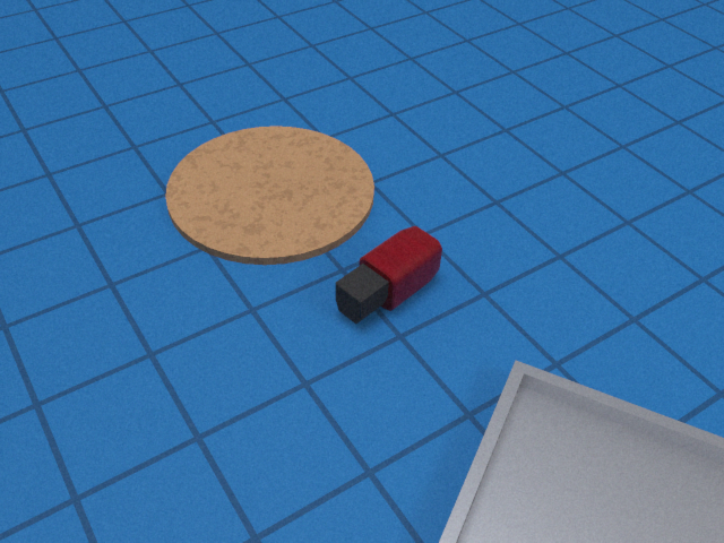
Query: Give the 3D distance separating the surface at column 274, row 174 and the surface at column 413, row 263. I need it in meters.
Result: 0.091
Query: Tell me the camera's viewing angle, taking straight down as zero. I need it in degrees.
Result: 45
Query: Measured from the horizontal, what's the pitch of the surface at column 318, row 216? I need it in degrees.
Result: 0
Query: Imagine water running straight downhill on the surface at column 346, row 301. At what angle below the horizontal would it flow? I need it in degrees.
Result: 90
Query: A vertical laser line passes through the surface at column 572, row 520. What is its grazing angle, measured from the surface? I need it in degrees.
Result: 90
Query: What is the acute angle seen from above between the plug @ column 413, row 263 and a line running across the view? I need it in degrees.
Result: 45
